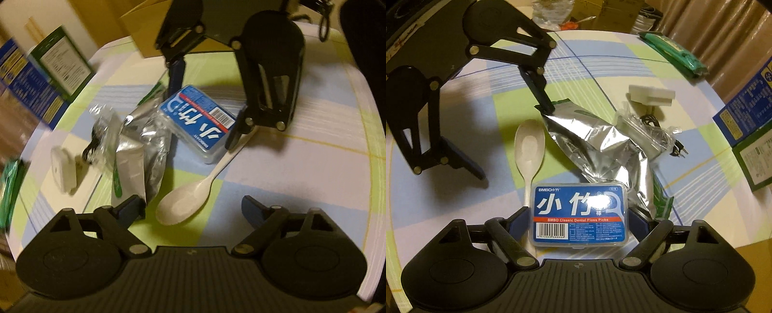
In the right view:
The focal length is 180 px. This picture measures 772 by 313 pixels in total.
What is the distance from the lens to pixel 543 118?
0.183 m

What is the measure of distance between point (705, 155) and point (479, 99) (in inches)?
14.76

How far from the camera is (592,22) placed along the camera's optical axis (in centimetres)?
81.9

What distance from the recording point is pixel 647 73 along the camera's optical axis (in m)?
0.332

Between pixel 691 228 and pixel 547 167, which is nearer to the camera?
pixel 691 228

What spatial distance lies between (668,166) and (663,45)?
0.397 metres

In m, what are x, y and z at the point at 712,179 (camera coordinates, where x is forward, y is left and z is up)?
(0.249, -0.232, -0.021)

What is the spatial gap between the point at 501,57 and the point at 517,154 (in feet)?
0.340

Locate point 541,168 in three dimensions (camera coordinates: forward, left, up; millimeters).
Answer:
(189, 39, -2)

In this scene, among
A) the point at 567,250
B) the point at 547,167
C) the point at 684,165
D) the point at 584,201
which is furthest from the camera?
the point at 684,165

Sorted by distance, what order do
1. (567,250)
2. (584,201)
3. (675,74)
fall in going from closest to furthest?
(584,201) → (567,250) → (675,74)

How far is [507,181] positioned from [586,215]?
96 millimetres

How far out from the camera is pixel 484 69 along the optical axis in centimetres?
23.5

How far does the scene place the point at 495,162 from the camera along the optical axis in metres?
0.178

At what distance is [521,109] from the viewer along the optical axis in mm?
216

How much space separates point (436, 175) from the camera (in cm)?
15.3

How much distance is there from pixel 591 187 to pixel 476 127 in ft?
0.513

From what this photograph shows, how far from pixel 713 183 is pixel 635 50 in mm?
359

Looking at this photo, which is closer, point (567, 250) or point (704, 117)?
point (567, 250)

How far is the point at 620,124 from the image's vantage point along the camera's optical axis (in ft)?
0.591

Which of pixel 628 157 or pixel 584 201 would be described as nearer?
pixel 584 201

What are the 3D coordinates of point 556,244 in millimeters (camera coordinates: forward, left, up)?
(116, 15, -53)

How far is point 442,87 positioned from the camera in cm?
20.1
